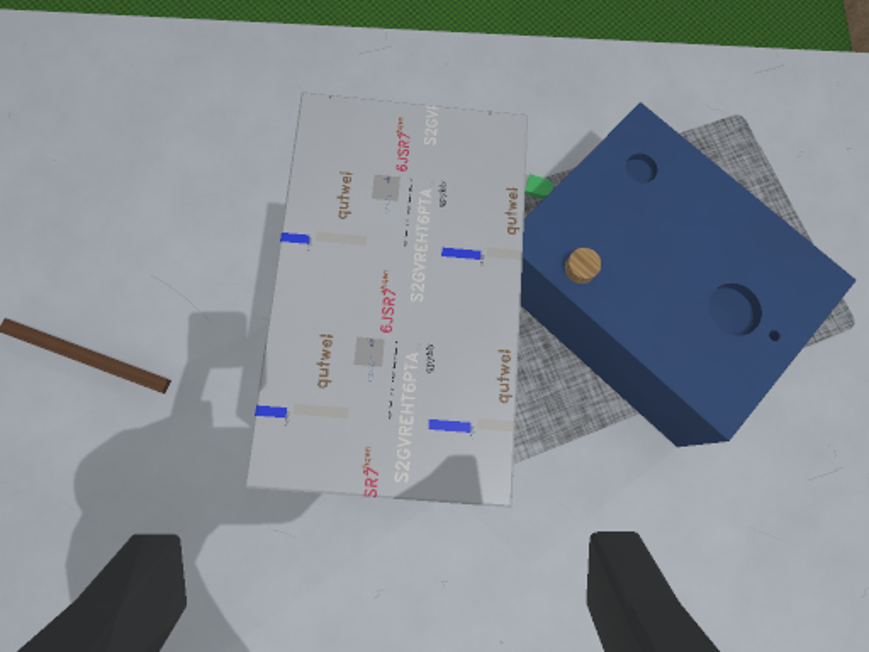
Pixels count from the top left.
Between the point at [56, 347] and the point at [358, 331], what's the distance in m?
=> 0.342 m
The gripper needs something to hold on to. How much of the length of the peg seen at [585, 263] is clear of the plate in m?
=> 0.011 m
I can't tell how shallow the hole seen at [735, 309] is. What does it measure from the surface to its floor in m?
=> 0.010 m
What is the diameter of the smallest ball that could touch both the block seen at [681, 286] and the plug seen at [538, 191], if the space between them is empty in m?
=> 0.008 m
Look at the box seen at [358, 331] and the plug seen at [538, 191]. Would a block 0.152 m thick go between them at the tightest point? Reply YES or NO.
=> NO
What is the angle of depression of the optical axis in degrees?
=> 76 deg
